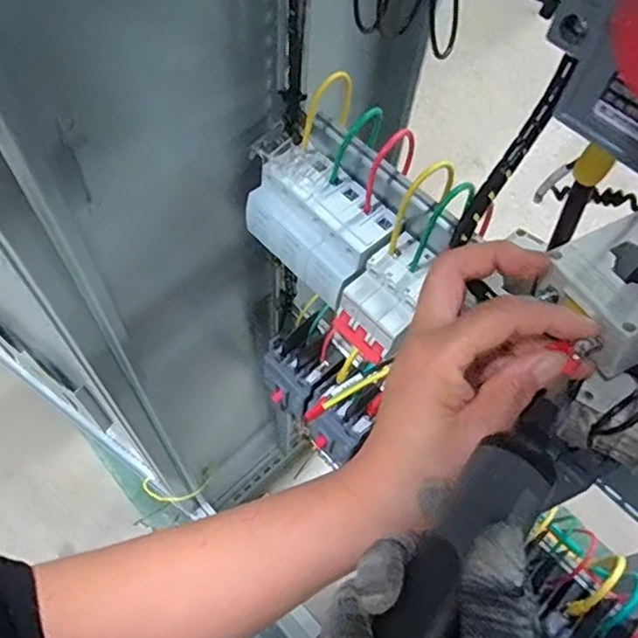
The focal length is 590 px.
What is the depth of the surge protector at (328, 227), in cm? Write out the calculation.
Endpoints: (263, 165), (370, 255)
True size: about 11.2 cm
Size in pixels = sqrt((370 - 263)^2 + (255 - 165)^2) = 140 px
Distance = focal length * true size / size in pixels = 590 * 11.2 / 140 = 47.2 cm
